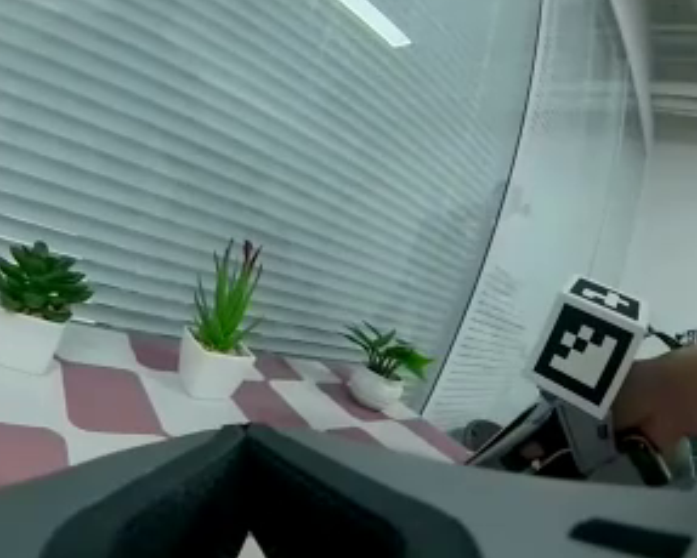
80 mm: is point (3, 442) farther than that from the camera?
[a] Yes
[b] No
Answer:
a
Give an estimate of the distance between point (258, 173) and point (486, 71).
[a] 542 mm
[b] 317 mm
Answer:
a
What is the distance between the camera and point (10, 195)?
[a] 122 mm
[b] 237 mm
Answer:
b
How far does point (326, 192) lie from the point of view of this shot?
[a] 249 mm
[b] 490 mm
Answer:
b
What's the camera's distance to point (486, 71)?
[a] 945 mm
[b] 671 mm
Answer:
b
Depth difference? point (246, 105) vs. point (40, 272).
[a] 134 mm
[b] 192 mm
Answer:
b
Distance, point (40, 272) to point (3, 442)?
[a] 112 mm
[b] 235 mm
Answer:
a
If I'm looking through this camera, how far away is point (258, 173)?
[a] 412 mm
[b] 630 mm
Answer:
a
